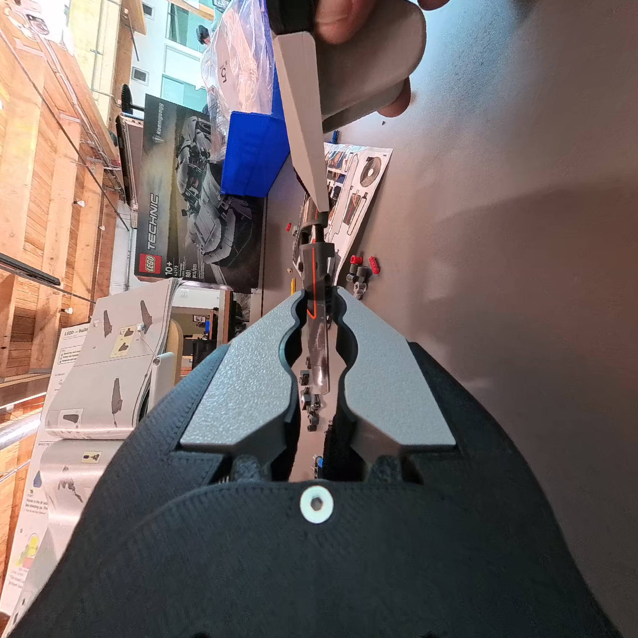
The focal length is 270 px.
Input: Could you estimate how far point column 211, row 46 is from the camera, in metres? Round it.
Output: 0.47 metres.
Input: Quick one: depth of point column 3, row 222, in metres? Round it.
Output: 3.50 metres.
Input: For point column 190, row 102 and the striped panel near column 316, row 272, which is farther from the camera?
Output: Point column 190, row 102.
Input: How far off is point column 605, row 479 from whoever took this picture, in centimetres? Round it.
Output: 9 centimetres.
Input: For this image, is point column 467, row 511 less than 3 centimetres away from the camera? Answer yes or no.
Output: No.
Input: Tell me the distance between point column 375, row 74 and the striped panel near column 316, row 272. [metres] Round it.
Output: 0.09 metres.
